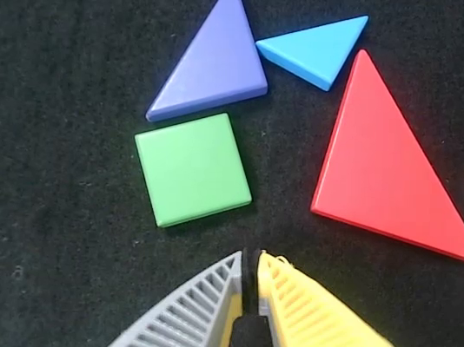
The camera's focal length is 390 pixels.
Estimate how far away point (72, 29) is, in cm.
18.0
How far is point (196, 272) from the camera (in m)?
0.161
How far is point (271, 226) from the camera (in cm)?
16.5
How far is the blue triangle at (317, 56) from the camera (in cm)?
16.5
